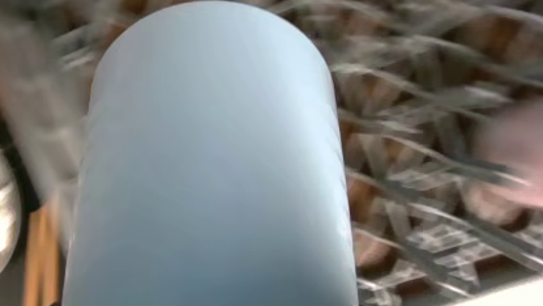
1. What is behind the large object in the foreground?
A blurry grey lattice with brown gaps
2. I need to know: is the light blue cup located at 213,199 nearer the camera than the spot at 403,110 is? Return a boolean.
true
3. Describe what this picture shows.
A smooth, pale blue-grey rounded object fills much of the view, in front of a blurry background of crisscrossing grey strands or bars with brown showing between them.
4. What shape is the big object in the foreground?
It looks like a cylinder with a rounded top edge.
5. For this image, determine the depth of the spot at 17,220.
33.9 cm
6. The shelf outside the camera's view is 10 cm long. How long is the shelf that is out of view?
The shelf is 10 cm long.
